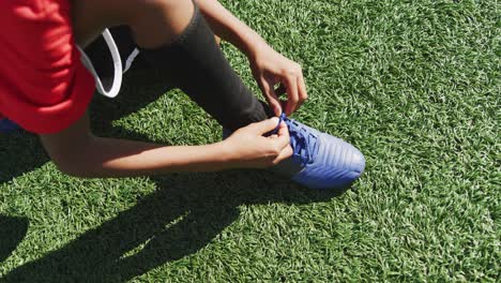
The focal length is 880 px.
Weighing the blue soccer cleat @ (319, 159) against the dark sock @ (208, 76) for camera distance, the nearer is the dark sock.
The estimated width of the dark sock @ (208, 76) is 0.1 meters.
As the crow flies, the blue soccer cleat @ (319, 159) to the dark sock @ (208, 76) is 0.4 meters.
